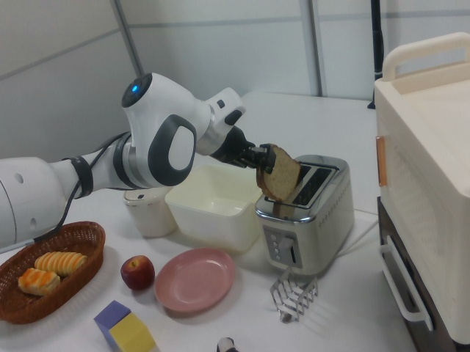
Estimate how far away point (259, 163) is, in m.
0.90
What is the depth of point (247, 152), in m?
0.85
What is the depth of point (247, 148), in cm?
84.2
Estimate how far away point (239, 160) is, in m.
0.89
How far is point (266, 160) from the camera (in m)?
0.86
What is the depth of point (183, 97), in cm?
72.1
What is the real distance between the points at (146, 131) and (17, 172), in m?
0.21
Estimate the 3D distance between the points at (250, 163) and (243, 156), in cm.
3.0
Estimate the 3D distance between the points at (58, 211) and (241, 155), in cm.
40.1
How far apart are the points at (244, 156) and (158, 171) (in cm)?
22.9
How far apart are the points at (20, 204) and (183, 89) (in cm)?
32.9
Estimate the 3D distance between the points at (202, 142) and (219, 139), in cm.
3.4
